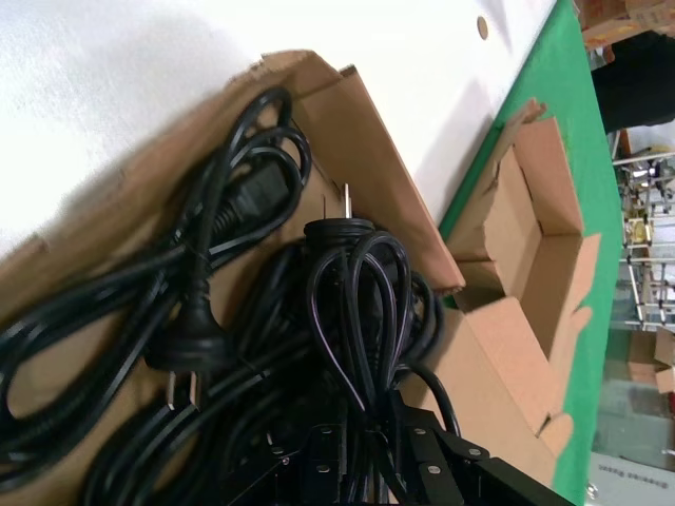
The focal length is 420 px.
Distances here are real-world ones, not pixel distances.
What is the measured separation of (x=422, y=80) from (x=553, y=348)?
12.48 inches

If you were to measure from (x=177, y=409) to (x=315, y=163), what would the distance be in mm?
162

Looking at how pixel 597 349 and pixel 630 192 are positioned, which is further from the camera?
pixel 630 192

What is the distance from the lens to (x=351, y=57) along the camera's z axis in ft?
1.013

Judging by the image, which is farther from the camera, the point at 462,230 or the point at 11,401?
the point at 462,230

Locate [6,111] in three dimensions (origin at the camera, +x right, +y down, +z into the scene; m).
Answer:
(-0.129, -0.056, 0.158)

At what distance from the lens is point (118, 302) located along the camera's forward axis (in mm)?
164

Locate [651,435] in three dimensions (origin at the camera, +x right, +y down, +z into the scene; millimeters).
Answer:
(3665, 2125, 4808)

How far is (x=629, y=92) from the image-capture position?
2019mm

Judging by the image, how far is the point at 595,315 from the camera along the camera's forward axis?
777 millimetres

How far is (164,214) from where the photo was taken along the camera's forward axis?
0.629ft

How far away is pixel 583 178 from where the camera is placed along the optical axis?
752 millimetres

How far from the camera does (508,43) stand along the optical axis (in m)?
0.538

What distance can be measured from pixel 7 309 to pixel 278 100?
5.99 inches

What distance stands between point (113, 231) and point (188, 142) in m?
0.046

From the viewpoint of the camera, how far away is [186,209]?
0.591 ft

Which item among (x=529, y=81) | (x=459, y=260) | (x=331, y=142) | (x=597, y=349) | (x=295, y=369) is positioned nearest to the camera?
(x=295, y=369)

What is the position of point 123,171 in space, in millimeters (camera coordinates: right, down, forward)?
(-76, -30, 145)

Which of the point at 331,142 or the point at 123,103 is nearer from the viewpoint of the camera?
the point at 123,103

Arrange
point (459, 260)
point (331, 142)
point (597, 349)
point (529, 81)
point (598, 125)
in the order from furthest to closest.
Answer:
point (598, 125) > point (597, 349) > point (529, 81) > point (459, 260) > point (331, 142)

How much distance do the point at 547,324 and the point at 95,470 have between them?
1.495ft

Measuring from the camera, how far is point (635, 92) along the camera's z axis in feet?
6.580

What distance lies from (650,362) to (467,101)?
17.537 ft
